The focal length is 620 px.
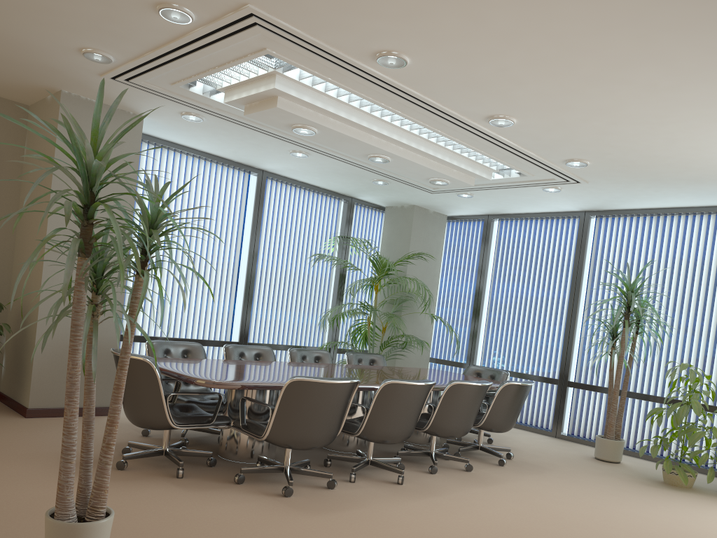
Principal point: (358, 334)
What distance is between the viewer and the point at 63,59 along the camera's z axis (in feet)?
16.0

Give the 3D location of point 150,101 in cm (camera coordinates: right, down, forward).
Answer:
(-191, -215, 568)

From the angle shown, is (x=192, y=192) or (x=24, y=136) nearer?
(x=24, y=136)

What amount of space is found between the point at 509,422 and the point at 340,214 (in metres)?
4.42

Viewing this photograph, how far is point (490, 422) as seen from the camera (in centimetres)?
608

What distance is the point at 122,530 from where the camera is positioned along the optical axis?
11.0ft

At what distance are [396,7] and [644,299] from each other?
5.10 meters

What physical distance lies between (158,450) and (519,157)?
426 centimetres

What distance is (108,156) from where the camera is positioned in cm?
221

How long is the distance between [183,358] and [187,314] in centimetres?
228

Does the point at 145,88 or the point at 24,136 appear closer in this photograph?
the point at 145,88

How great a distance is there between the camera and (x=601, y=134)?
16.8 ft

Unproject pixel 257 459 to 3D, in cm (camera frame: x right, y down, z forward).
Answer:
(-84, 103, 511)

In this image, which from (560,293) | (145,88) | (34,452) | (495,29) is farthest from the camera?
(560,293)

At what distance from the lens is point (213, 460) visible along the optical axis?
190 inches

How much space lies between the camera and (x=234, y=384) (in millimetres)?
4345

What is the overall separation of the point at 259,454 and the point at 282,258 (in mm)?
4045

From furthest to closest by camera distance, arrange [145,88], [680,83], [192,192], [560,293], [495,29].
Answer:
[560,293]
[192,192]
[145,88]
[680,83]
[495,29]

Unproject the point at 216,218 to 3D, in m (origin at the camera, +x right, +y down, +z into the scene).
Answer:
(-1.79, -1.47, 7.81)

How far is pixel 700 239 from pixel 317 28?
5566mm

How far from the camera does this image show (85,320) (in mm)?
2274

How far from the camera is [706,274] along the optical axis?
7177 mm
